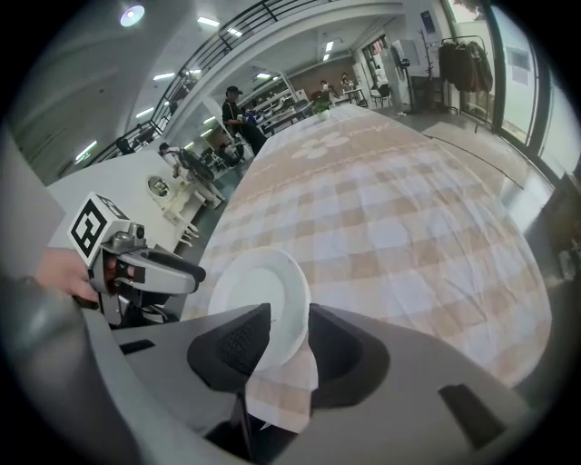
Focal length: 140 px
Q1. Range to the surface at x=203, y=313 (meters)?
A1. about 0.200m

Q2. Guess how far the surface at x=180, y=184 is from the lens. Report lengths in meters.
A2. about 2.396m

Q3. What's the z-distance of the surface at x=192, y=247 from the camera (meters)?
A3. about 2.162m

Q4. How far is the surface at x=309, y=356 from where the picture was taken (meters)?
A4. about 0.107m

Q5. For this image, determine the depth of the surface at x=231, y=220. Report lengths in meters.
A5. about 0.339m

